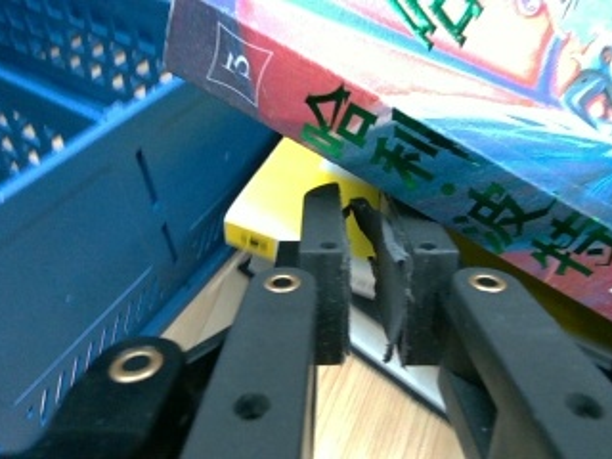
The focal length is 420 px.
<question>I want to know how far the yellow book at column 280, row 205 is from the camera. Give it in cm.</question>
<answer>15.5 centimetres.</answer>
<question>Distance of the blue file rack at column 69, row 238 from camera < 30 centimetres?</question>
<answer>Yes.</answer>
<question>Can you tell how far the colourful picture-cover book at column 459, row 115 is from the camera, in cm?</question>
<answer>9.6 centimetres.</answer>
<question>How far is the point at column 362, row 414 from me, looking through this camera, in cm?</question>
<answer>15.9 centimetres.</answer>
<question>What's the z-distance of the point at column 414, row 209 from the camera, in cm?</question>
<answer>9.7 centimetres.</answer>
